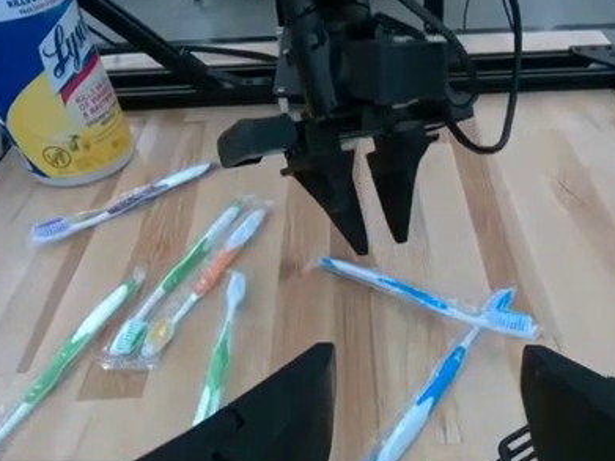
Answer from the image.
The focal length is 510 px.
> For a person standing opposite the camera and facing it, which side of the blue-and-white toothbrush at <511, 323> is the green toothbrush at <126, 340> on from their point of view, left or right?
right
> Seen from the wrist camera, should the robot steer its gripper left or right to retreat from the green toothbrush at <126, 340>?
right
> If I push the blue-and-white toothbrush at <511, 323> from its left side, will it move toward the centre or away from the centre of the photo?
away from the centre
